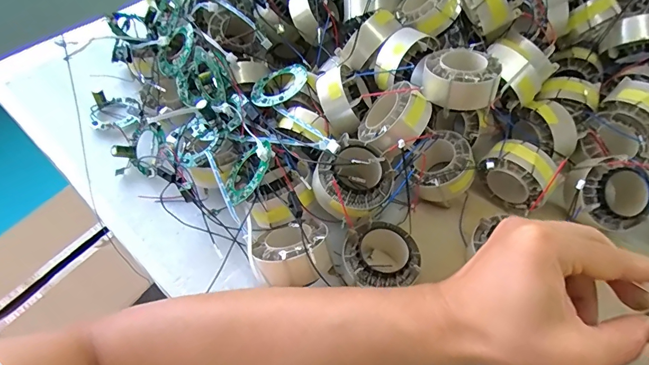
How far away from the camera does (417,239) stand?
38.3 cm

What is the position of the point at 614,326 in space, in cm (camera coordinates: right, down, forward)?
(15.8, 7.8, 21.5)

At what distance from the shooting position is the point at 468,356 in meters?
0.229

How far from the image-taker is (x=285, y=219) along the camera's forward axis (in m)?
0.352

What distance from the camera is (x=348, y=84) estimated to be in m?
0.378

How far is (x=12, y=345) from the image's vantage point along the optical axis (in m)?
0.247

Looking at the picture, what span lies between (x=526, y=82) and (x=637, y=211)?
14.9 centimetres

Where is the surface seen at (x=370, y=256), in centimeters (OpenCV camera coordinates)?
(4.3, 6.8, 36.7)

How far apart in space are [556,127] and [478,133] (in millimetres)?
71

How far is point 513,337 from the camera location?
216 mm

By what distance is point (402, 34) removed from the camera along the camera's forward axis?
37.9cm

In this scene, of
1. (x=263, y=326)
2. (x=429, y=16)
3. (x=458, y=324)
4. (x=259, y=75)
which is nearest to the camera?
(x=458, y=324)

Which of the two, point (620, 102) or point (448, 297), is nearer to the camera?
point (448, 297)

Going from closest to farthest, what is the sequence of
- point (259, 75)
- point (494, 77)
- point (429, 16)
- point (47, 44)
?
point (494, 77) < point (429, 16) < point (259, 75) < point (47, 44)

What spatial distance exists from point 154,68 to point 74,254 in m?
0.695

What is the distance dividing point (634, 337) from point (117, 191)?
1.478 ft

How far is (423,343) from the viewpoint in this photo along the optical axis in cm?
23.8

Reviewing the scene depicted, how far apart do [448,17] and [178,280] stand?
1.187ft

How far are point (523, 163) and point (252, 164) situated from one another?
0.246m

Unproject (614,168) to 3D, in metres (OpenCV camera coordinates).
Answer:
(0.253, -0.012, 0.345)

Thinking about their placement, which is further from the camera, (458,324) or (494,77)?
(494,77)

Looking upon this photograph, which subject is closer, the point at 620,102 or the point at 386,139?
the point at 386,139

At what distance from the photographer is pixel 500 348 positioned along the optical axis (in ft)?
0.720
